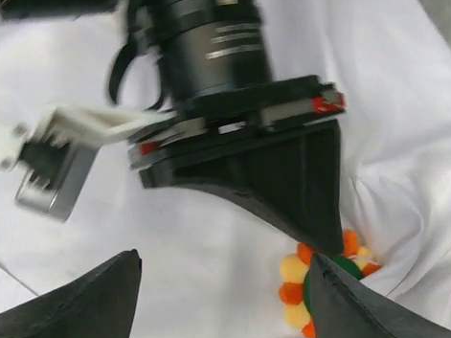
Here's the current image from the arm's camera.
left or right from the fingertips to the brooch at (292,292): right
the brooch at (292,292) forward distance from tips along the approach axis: 39 millimeters
